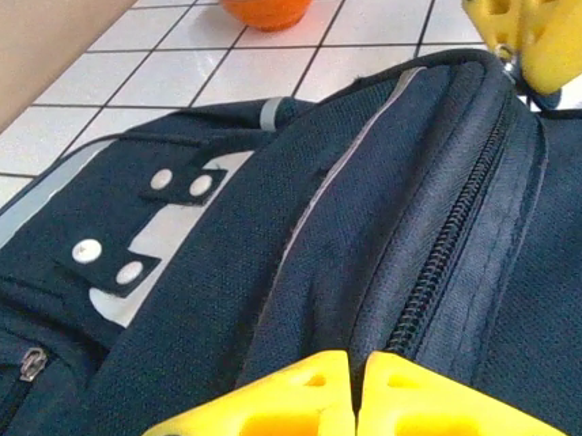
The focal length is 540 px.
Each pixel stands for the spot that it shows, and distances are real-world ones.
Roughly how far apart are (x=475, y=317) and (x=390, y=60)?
1.332 ft

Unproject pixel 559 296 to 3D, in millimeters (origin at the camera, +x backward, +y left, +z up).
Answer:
(-113, -59, -17)

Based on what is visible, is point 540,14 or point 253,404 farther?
point 540,14

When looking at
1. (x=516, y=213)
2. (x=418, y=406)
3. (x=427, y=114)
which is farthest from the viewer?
(x=427, y=114)

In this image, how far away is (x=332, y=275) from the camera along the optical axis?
0.400 ft

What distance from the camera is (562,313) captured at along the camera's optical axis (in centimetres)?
11.1

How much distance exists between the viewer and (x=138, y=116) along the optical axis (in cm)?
52.0

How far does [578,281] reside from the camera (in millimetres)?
114

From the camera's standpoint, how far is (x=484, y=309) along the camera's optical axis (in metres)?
0.112

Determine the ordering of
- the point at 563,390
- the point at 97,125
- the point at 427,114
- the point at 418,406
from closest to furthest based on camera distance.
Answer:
the point at 418,406 → the point at 563,390 → the point at 427,114 → the point at 97,125

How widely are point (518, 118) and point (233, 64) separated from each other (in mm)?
440

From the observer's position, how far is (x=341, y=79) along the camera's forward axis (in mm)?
476

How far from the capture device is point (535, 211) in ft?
0.427

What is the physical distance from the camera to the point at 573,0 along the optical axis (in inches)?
5.95

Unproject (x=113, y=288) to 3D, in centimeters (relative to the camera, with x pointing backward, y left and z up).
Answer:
(-26.9, 8.5, -3.4)

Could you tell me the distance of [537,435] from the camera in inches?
2.53

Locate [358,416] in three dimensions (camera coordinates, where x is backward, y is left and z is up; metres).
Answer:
(-0.073, -0.009, -0.026)

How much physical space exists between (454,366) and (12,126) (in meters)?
0.570

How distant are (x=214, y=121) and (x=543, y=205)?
0.907 ft

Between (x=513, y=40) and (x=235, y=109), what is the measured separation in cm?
23.1

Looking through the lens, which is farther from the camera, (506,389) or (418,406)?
(506,389)

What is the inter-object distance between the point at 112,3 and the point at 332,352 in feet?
2.459

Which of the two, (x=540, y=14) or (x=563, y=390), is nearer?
(x=563, y=390)
